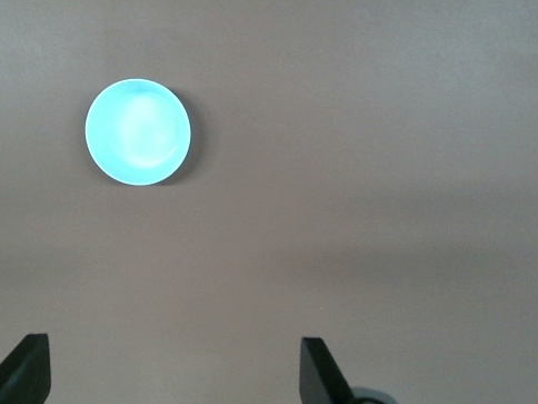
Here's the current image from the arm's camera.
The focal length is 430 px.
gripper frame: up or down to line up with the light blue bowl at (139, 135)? It's up in the gripper's frame.
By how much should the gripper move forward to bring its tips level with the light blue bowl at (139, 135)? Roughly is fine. I'd say 37 cm.
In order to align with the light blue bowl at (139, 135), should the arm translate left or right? Left, no doubt.
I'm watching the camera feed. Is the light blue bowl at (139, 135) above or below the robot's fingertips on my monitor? The light blue bowl at (139, 135) appears above the robot's fingertips in the photo.
